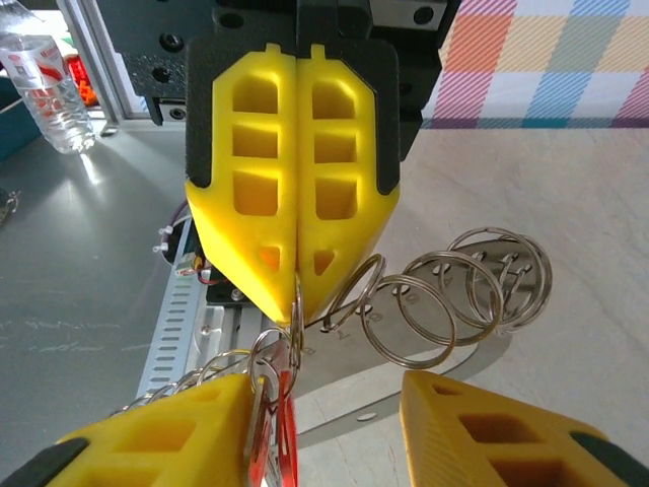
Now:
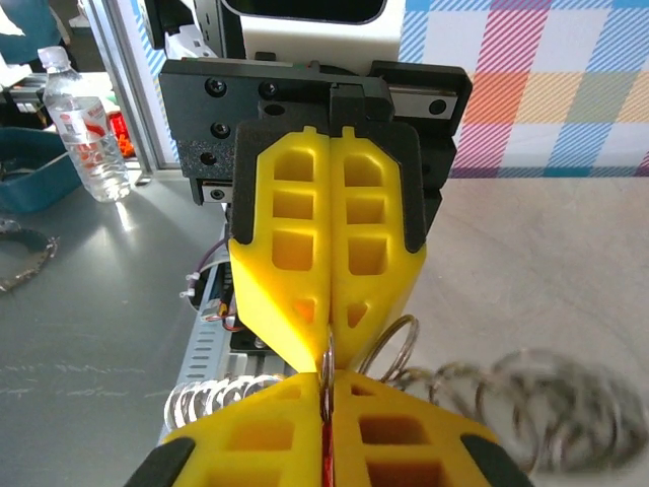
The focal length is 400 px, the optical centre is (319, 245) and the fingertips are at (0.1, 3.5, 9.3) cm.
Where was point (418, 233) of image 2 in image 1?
[391, 173]
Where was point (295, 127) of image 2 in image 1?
[256, 45]
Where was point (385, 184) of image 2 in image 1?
[358, 115]
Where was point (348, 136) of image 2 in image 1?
[317, 57]
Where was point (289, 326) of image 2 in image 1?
[254, 275]
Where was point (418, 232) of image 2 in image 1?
[391, 172]
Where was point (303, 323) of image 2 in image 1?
[268, 272]
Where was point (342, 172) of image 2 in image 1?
[310, 102]
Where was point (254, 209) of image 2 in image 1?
[211, 146]
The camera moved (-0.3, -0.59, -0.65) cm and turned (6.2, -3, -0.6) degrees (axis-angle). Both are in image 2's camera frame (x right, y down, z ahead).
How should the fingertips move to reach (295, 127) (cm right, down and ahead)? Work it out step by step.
In image 1: (256, 45)
Lens distortion: small
Corrected for the turn = (256, 45) rotated by (-6.2, 3, 0.6) degrees = (281, 97)
Parallax in y = 97 - 127 = -30 px
Pixels from centre = 97 - 245 = -148 px
Depth = (focal length × move down - pixels from centre × move ahead) / parallax = (400 × (-0.59) - (-148) × (-0.65)) / (-30) = (-236 - 96.2) / (-30) = -332.2 / (-30) = 11.1 cm
Right of the camera = (x - centre x) × depth / focal length = (295 - 319) × 11.1 / 400 = -0.7 cm
Down from the camera = (y - centre y) × depth / focal length = (127 - 245) × 11.1 / 400 = -3.3 cm
Offset = (right, down, depth) - fingertips = (-0.7, -3.3, 11.1) - (0.1, 3.5, 9.3) = (-0.8, -6.8, 1.8) cm
Would closing now pinch that exact spot? no
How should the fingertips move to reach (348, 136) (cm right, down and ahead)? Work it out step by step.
In image 1: (317, 57)
Lens distortion: small
Corrected for the turn = (317, 57) rotated by (-6.2, 3, 0.6) degrees = (339, 107)
Parallax in y = 107 - 136 = -29 px
Pixels from centre = 107 - 245 = -138 px
Depth = (focal length × move down - pixels from centre × move ahead) / parallax = (400 × (-0.59) - (-138) × (-0.65)) / (-29) = (-236 - 89.7) / (-29) = -325.7 / (-29) = 11.2 cm
Right of the camera = (x - centre x) × depth / focal length = (348 - 319) × 11.2 / 400 = 0.8 cm
Down from the camera = (y - centre y) × depth / focal length = (136 - 245) × 11.2 / 400 = -3.1 cm
Offset = (right, down, depth) - fingertips = (0.8, -3.1, 11.2) - (0.1, 3.5, 9.3) = (0.7, -6.6, 1.9) cm
Would closing now pinch that exact spot? no
